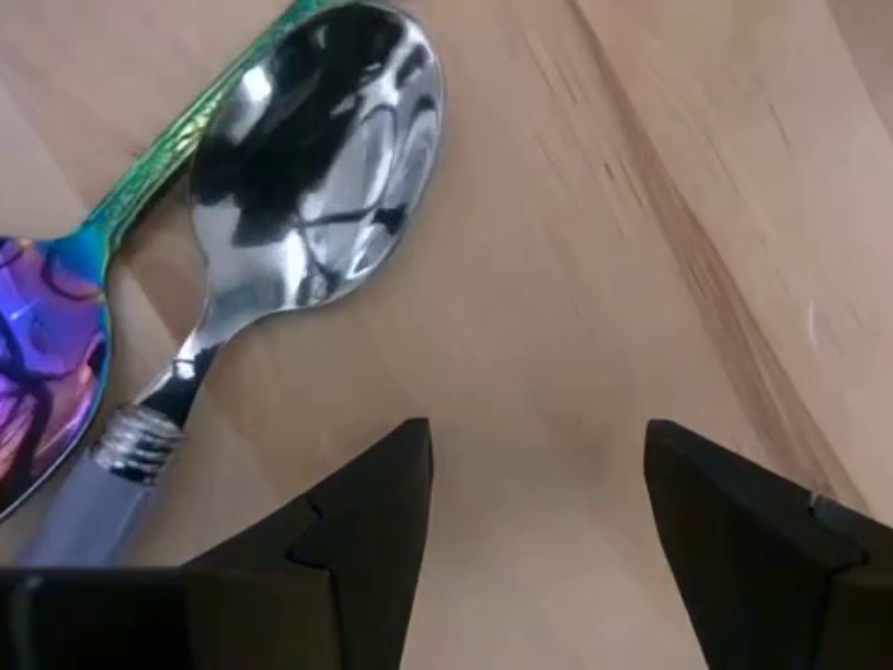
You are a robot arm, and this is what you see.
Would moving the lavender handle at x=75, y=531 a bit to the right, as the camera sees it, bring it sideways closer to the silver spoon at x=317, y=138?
yes

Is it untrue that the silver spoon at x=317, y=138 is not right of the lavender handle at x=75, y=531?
yes

